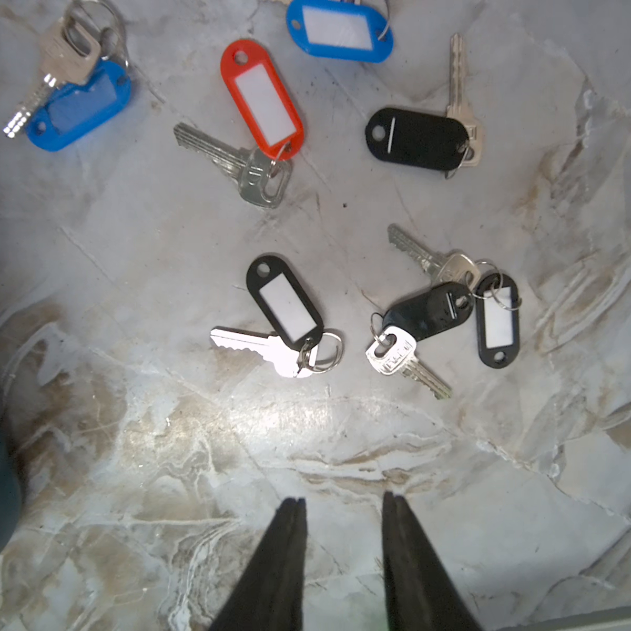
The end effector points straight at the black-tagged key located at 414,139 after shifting 3.0 cm to the right and 8.2 cm up.
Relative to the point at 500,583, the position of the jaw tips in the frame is higher.
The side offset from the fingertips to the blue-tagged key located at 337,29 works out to 0.5 cm to the left.
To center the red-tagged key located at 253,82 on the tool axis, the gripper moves 4.2 cm to the left and 10.3 cm up.
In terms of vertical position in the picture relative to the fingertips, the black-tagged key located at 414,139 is further up.
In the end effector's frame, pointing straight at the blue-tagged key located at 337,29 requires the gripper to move up.
